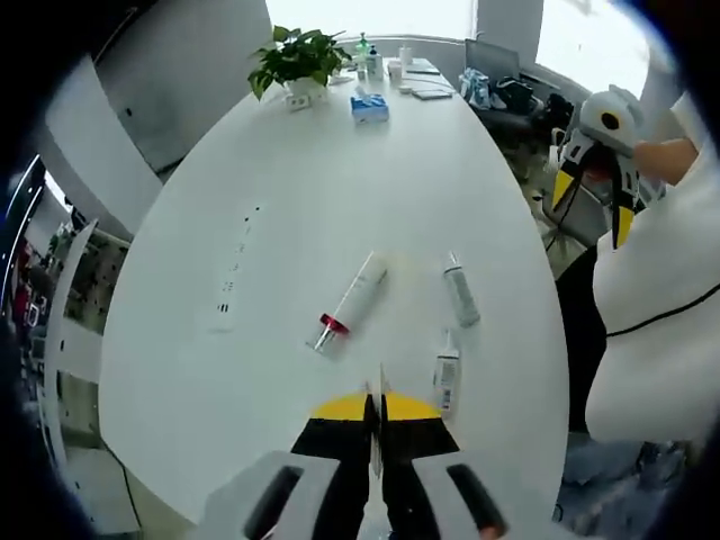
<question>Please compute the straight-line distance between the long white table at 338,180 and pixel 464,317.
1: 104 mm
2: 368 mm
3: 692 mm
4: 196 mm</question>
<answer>2: 368 mm</answer>
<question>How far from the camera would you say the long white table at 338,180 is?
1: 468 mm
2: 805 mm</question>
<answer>1: 468 mm</answer>
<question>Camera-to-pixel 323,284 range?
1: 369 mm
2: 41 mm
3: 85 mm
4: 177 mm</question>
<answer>1: 369 mm</answer>
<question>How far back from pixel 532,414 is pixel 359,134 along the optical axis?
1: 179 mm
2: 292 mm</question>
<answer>2: 292 mm</answer>
